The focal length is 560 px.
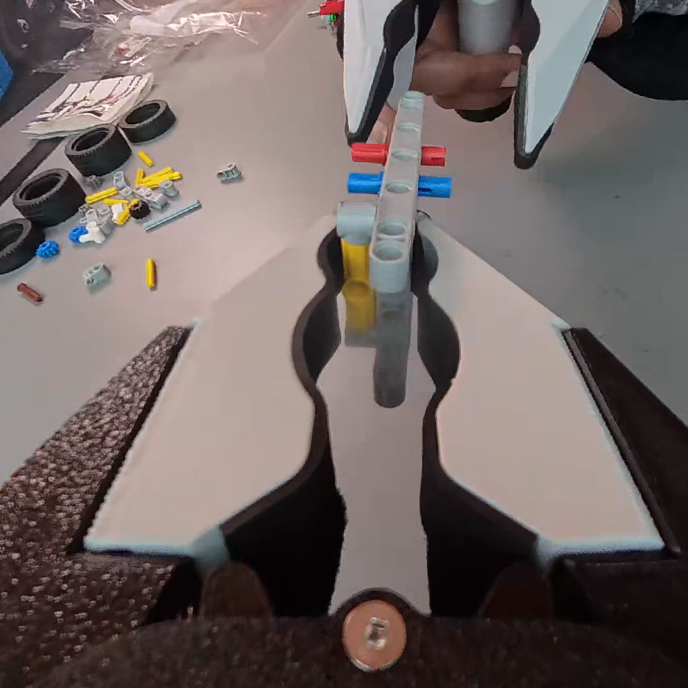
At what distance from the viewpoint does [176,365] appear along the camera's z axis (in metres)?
0.091

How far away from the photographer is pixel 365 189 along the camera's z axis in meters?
0.126

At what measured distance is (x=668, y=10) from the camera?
11.17 inches

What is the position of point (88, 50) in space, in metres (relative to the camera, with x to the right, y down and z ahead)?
(-0.268, -0.316, 0.579)

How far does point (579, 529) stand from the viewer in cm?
6.6

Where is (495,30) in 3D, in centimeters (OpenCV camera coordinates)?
(6.5, -13.5, 21.8)

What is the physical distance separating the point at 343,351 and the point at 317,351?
16.7 centimetres

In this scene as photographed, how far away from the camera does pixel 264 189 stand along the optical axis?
0.365 meters

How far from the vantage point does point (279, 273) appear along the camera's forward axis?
0.110m

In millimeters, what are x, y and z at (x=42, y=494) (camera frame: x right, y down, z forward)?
(-36, 17, 74)

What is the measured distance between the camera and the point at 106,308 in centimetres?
34.1

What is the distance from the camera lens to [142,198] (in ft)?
1.289

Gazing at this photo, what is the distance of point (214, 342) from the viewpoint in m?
0.095
